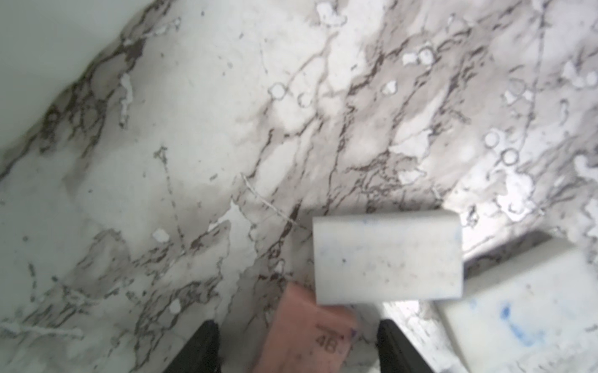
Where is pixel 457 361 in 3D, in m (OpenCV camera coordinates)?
(0.051, 0.052, 0.094)

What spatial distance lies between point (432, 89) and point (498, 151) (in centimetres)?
2.7

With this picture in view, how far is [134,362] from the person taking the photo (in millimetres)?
93

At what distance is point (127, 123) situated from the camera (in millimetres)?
82

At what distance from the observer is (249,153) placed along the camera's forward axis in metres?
0.084

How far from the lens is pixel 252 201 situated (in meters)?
0.086

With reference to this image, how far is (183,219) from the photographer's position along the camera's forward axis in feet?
0.283

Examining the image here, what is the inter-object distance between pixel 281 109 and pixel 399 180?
40 mm

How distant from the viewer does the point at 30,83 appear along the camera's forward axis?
0.079 m

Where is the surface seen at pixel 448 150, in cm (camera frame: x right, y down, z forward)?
(4.4, -1.0, 8.5)

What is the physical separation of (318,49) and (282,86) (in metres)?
0.014

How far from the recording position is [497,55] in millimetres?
81

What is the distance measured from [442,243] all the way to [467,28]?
58 millimetres

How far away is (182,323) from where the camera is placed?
0.091 m

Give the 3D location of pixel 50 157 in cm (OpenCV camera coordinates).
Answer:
(-7.4, -0.8, 8.3)

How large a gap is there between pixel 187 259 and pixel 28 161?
0.180 feet

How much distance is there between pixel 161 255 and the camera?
0.088m

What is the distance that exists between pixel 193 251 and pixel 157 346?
0.032 metres
